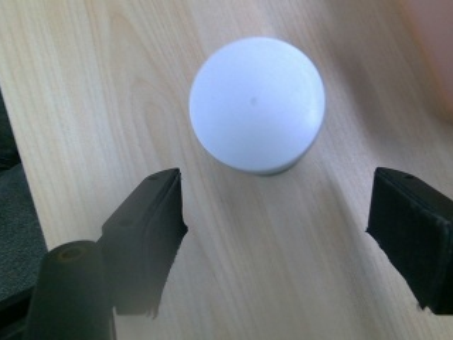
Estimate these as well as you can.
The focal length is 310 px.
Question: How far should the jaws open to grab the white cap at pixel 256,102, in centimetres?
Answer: Approx. 3.9 centimetres.

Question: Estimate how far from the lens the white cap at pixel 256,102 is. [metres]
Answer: Approx. 0.089 metres.

